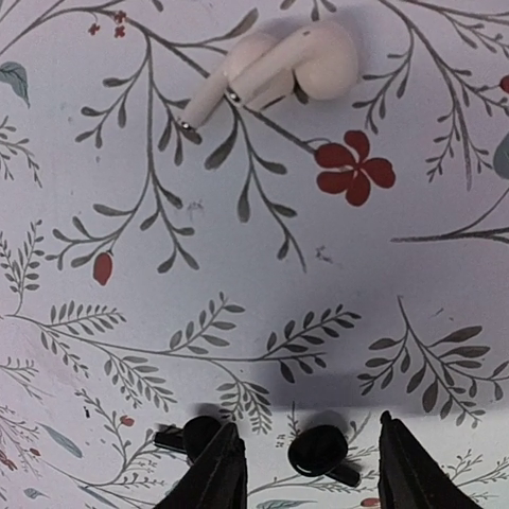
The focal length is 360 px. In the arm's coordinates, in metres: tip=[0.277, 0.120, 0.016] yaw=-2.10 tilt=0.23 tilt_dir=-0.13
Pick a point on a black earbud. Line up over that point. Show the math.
Black earbud: at (318, 451)
Where the gripper would land: (314, 413)
Offset right in the picture ~ 0.002 m
Offset up in the picture ~ -0.009 m
Picture right, in the arm's axes = (cos(yaw), sin(yaw)) = (cos(-2.10), sin(-2.10)) = (-0.505, -0.863)
Picture up, in the arm's axes = (-sin(yaw), cos(yaw)) = (0.863, -0.505)
Move = offset right * picture right + offset up * picture up = 0.002 * (-0.505, -0.863) + (-0.009) * (0.863, -0.505) = (-0.009, 0.003) m
Goal = tip + move = (0.277, 0.120) + (-0.009, 0.003) = (0.268, 0.123) m
Length of the move = sqrt((-0.009)**2 + 0.003**2) = 0.009 m
Already lined up (within 0.02 m)? 0.009 < 0.02, so yes
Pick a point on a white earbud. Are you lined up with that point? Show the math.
White earbud: at (257, 73)
Where the gripper would land: (314, 413)
Offset right in the picture ~ -0.007 m
Offset up in the picture ~ 0.092 m
Picture right, in the arm's axes = (cos(yaw), sin(yaw)) = (cos(-2.10), sin(-2.10)) = (-0.505, -0.863)
Picture up, in the arm's axes = (-sin(yaw), cos(yaw)) = (0.863, -0.505)
Move = offset right * picture right + offset up * picture up = -0.007 * (-0.505, -0.863) + 0.092 * (0.863, -0.505) = (0.083, -0.040) m
Goal = tip + move = (0.277, 0.120) + (0.083, -0.040) = (0.360, 0.080) m
Length of the move = sqrt(0.083**2 + (-0.040)**2) = 0.092 m
Lined up (within 0.02 m)? 0.092 >= 0.02, so no
